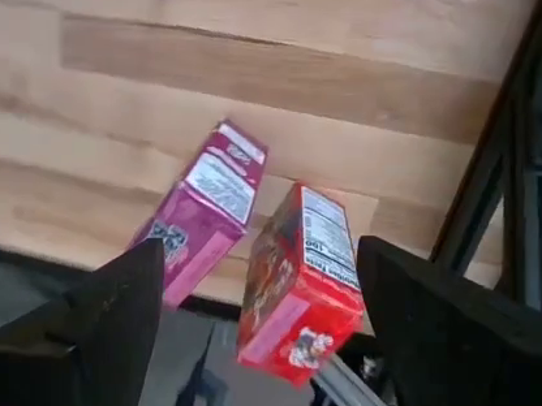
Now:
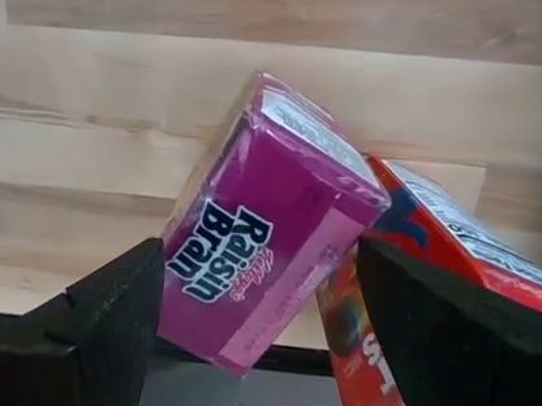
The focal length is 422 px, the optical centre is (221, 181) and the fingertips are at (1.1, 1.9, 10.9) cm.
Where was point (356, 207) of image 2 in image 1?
[229, 233]
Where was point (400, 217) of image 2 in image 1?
[290, 231]
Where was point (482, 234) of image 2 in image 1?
[327, 248]
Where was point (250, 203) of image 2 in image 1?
[177, 224]
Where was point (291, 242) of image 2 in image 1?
[196, 246]
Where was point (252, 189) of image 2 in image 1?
[178, 217]
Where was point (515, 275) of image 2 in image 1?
[326, 275]
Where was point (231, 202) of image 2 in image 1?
[167, 222]
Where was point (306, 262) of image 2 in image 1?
[203, 256]
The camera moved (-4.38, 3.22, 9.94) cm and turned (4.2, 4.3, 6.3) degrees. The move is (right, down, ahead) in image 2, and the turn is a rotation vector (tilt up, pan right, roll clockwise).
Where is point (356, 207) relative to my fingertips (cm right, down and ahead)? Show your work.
In image 1: (229, 233)
Lens distortion: small
Without the rotation = (229, 233) rotated by (-4.2, -4.3, -6.3) degrees = (205, 265)
Disparity in x = 205 − 356 = -151 px
Pixels from centre = 205 − 221 = -16 px
Depth = (focal length × move right − pixels from centre × move ahead) ÷ disparity = (422 × (-4.38) − (-16) × 9.94) ÷ (-151) = (-1848.36 − (-159.04)) ÷ (-151) = -1689.32 ÷ (-151) = 11.2 cm
Right of the camera = (x − centre x) × depth ÷ focal length = (356 − 221) × 11.2 ÷ 422 = 3.6 cm
Down from the camera = (y − centre y) × depth ÷ focal length = (207 − 181) × 11.2 ÷ 422 = 0.7 cm
Offset = (right, down, depth) − fingertips = (3.6, 0.7, 11.2) − (1.1, 1.9, 10.9) = (2.5, -1.2, 0.3) cm
If I closed now, would that point be between the fingertips? maybe
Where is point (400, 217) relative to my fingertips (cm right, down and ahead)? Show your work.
In image 1: (290, 231)
Lens distortion: small
Without the rotation = (290, 231) rotated by (-4.2, -4.3, -6.3) degrees = (265, 256)
Disparity in x = 265 − 400 = -135 px
Pixels from centre = 265 − 221 = 44 px
Depth = (focal length × move right − pixels from centre × move ahead) ÷ disparity = (422 × (-4.38) − 44 × 9.94) ÷ (-135) = (-1848.36 − 437.36) ÷ (-135) = -2285.72 ÷ (-135) = 16.9 cm
Right of the camera = (x − centre x) × depth ÷ focal length = (400 − 221) × 16.9 ÷ 422 = 7.2 cm
Down from the camera = (y − centre y) × depth ÷ focal length = (217 − 181) × 16.9 ÷ 422 = 1.4 cm
Offset = (right, down, depth) − fingertips = (7.2, 1.4, 16.9) − (1.1, 1.9, 10.9) = (6.1, -0.5, 6.0) cm
If I closed now, would that point be between the fingertips? no
